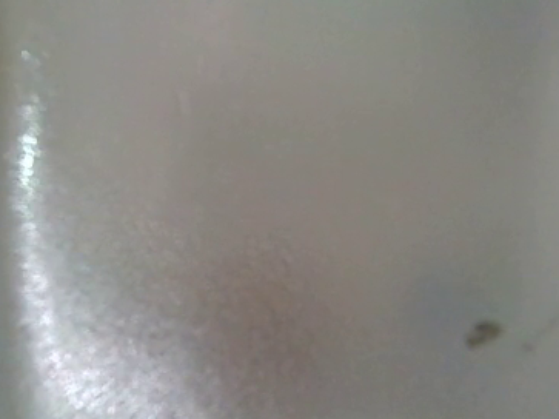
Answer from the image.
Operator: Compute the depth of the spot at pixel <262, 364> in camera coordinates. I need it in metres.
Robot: 0.053 m
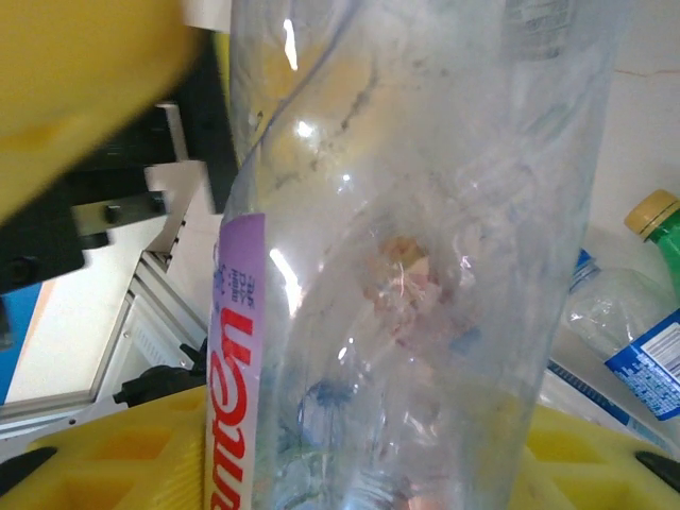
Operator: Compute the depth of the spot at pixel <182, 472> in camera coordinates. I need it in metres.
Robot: 0.061 m
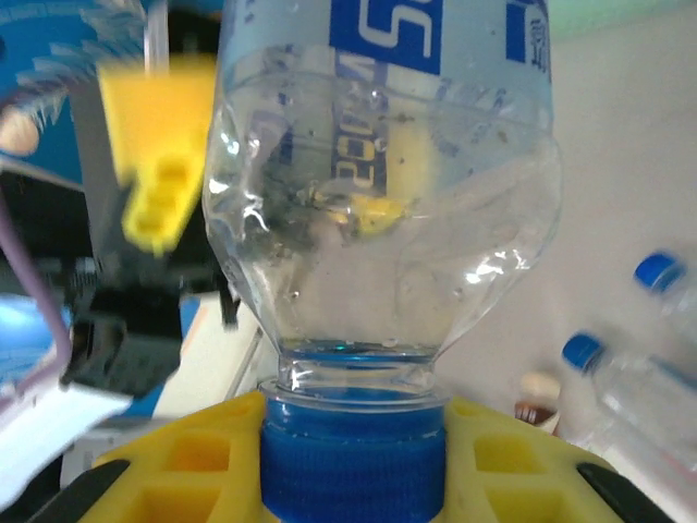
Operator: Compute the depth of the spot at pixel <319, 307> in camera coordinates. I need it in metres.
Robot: 0.077 m
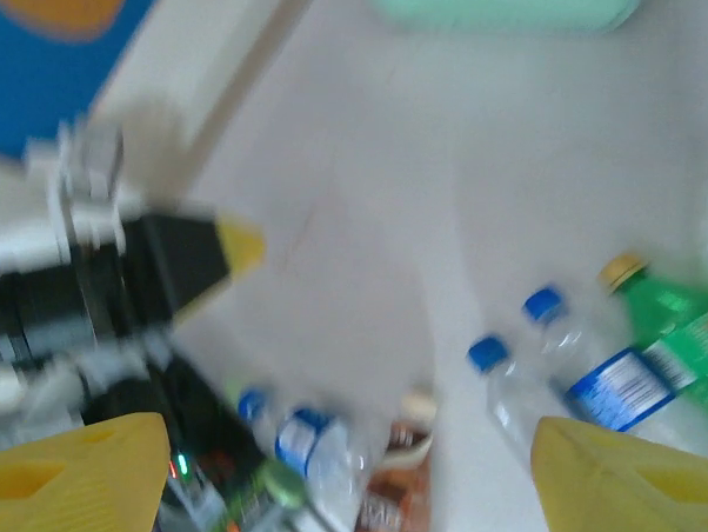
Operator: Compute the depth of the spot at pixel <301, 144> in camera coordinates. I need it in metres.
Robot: 0.559 m
